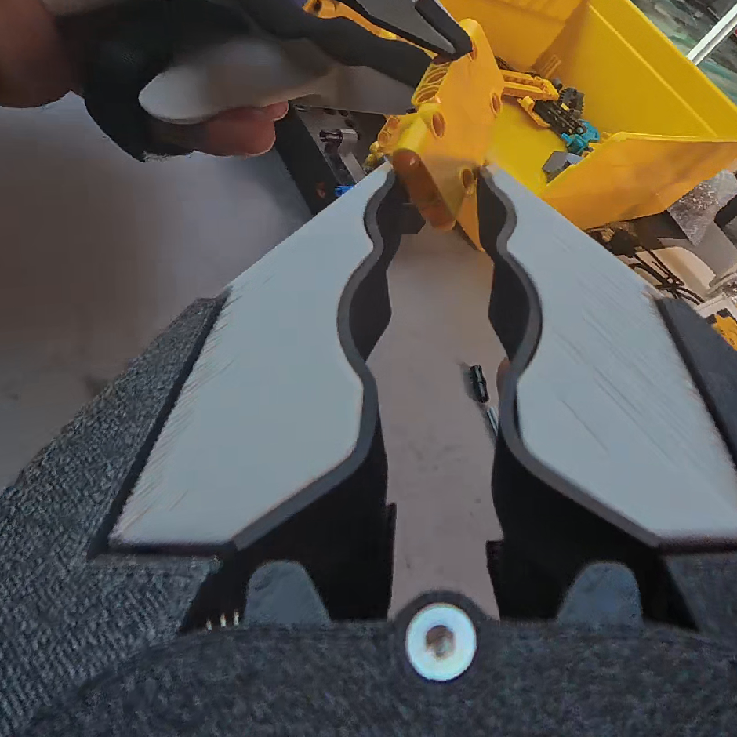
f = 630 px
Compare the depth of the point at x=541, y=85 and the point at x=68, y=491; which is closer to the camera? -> The point at x=68, y=491
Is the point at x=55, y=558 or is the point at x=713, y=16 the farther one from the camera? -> The point at x=713, y=16
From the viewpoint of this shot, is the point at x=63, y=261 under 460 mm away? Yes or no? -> Yes
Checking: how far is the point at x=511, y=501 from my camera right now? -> 79 mm
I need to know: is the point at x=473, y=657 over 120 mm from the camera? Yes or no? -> No
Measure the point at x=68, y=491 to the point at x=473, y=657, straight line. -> 46 mm
